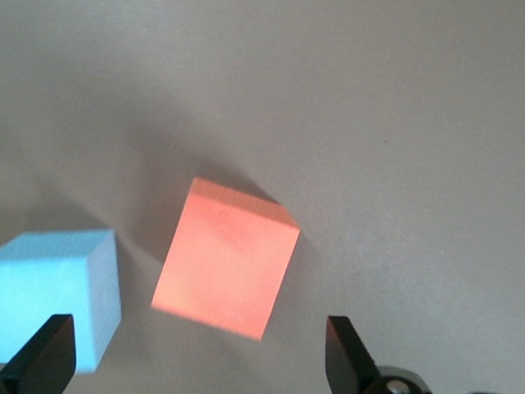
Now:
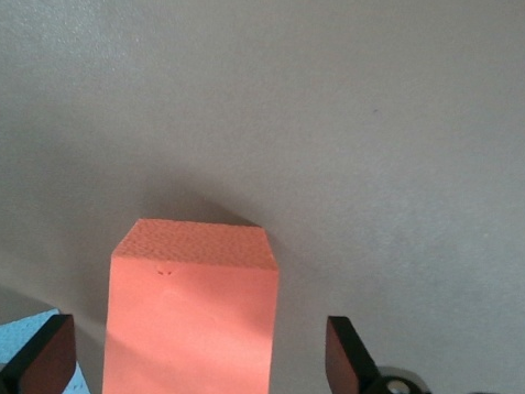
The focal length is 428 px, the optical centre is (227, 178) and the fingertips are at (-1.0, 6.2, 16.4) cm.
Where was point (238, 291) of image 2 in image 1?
[268, 238]
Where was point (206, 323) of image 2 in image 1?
[241, 254]
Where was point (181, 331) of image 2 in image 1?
[223, 256]
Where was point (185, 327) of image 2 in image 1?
[226, 254]
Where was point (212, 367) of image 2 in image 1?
[237, 287]
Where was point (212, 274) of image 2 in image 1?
[254, 223]
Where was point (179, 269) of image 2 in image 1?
[234, 214]
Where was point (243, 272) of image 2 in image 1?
[276, 225]
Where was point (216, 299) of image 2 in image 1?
[252, 240]
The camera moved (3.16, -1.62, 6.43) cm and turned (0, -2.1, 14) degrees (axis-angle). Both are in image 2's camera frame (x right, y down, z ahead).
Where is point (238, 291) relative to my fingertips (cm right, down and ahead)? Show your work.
In image 1: (268, 238)
Lens distortion: small
Corrected for the turn = (268, 238) rotated by (0, 2.1, -14) degrees = (297, 225)
Parallax in y = 225 - 291 = -66 px
Pixels from centre = 225 - 178 = 47 px
Depth = (focal length * move down - pixels from centre * move ahead) / parallax = (428 * (-1.62) - 47 * 6.43) / (-66) = (-693.36 - 302.21) / (-66) = -995.57 / (-66) = 15.1 cm
Right of the camera = (x - centre x) * depth / focal length = (238 - 227) * 15.1 / 428 = 0.4 cm
Down from the camera = (y - centre y) * depth / focal length = (291 - 178) * 15.1 / 428 = 4.0 cm
From the fingertips = (right, down, depth) - fingertips = (0.4, 4.0, 15.1) - (-1.0, 6.2, 16.4) = (1.4, -2.2, -1.3) cm
Would the fingertips close on that exact spot? no
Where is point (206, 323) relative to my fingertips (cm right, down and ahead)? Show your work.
In image 1: (241, 254)
Lens distortion: small
Corrected for the turn = (241, 254) rotated by (0, 2.1, -14) degrees = (275, 247)
Parallax in y = 247 - 323 = -76 px
Pixels from centre = 247 - 178 = 69 px
Depth = (focal length * move down - pixels from centre * move ahead) / parallax = (428 * (-1.62) - 69 * 6.43) / (-76) = (-693.36 - 443.67) / (-76) = -1137.03 / (-76) = 15.0 cm
Right of the camera = (x - centre x) * depth / focal length = (206 - 227) * 15.0 / 428 = -0.7 cm
Down from the camera = (y - centre y) * depth / focal length = (323 - 178) * 15.0 / 428 = 5.1 cm
From the fingertips = (right, down, depth) - fingertips = (-0.7, 5.1, 15.0) - (-1.0, 6.2, 16.4) = (0.3, -1.1, -1.4) cm
Would the fingertips close on that exact spot? maybe
